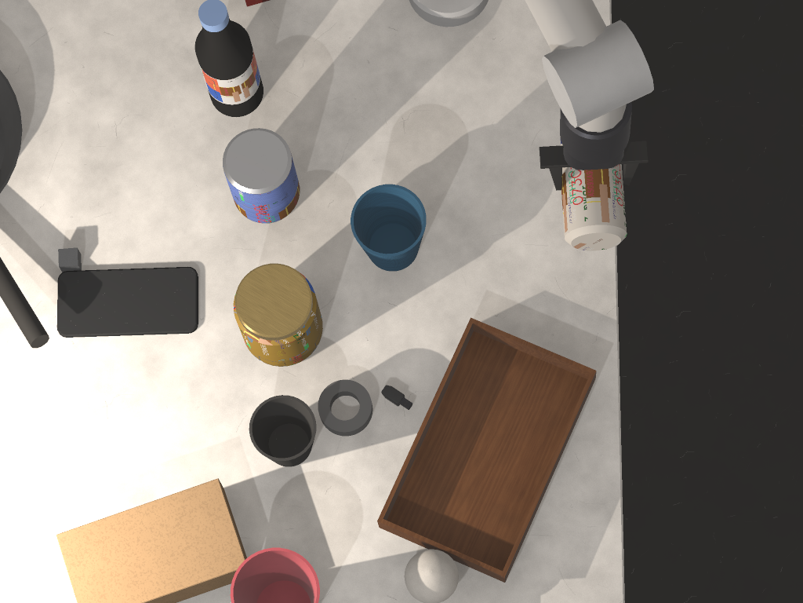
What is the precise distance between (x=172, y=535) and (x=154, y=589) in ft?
0.195

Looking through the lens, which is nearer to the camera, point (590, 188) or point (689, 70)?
point (590, 188)

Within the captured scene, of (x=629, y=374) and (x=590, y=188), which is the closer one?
(x=590, y=188)

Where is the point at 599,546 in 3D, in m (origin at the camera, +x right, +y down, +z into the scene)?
(0.209, 0.257, 2.765)

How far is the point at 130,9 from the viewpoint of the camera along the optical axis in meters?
2.959

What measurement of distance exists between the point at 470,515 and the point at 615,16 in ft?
3.651

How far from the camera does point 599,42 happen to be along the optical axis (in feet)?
7.722

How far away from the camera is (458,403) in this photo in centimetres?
281.1

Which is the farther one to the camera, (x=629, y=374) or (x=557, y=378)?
(x=629, y=374)

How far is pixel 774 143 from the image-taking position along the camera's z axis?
3.608 metres

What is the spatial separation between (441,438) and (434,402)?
0.046 metres

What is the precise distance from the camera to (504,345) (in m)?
2.827

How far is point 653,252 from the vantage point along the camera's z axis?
357.3 cm

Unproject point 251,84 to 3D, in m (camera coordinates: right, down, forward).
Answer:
(-0.163, -0.236, 2.851)

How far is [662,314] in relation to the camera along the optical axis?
11.642 feet

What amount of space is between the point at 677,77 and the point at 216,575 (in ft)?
4.068

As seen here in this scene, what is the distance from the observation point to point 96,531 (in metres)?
2.736
